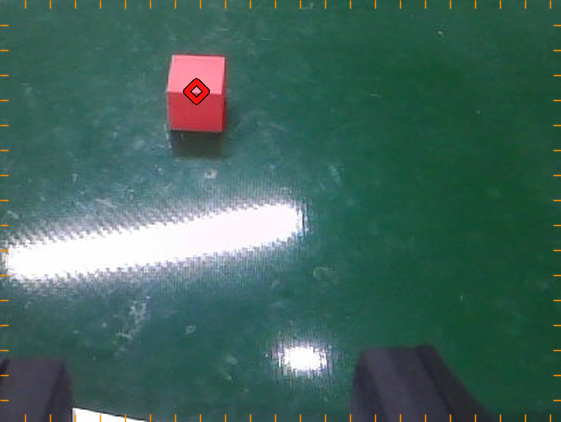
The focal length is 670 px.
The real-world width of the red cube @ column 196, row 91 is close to 0.037 m.
